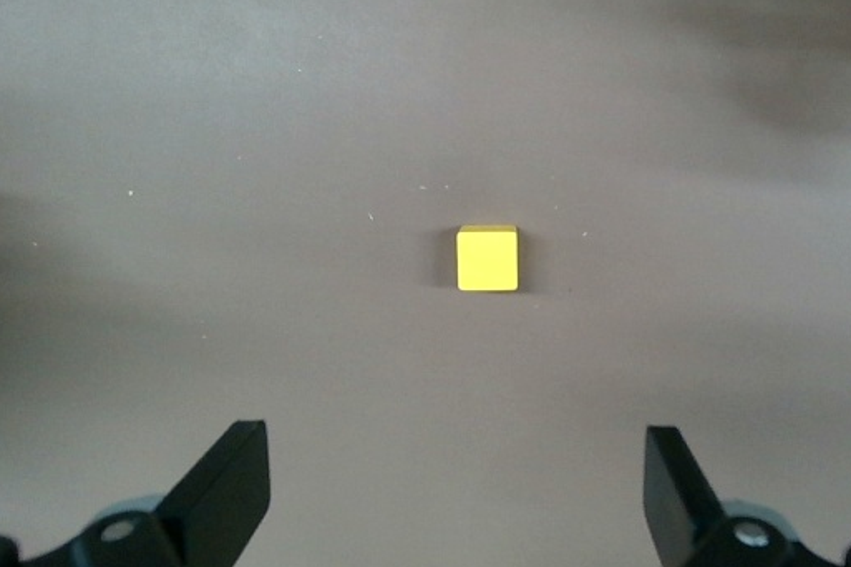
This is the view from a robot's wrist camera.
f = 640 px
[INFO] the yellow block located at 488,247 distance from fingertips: 14.7 inches.
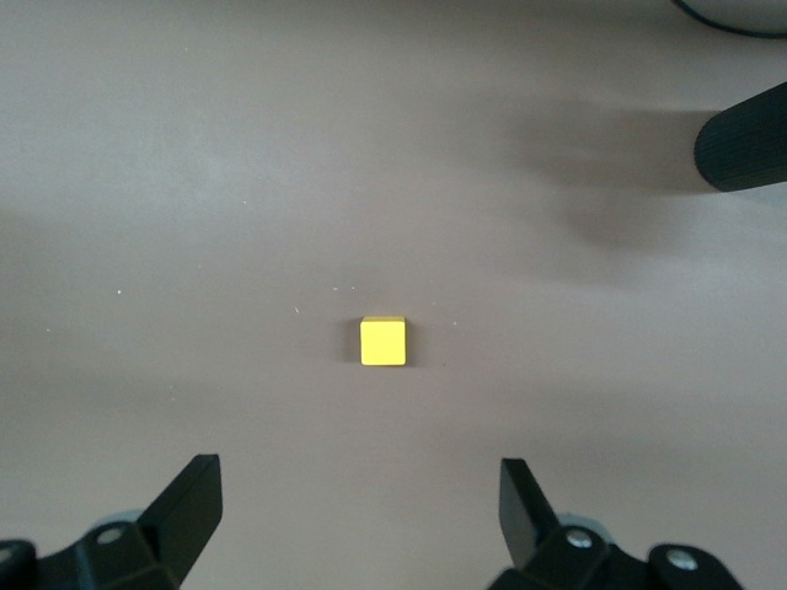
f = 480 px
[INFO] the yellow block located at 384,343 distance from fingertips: 14.7 inches.
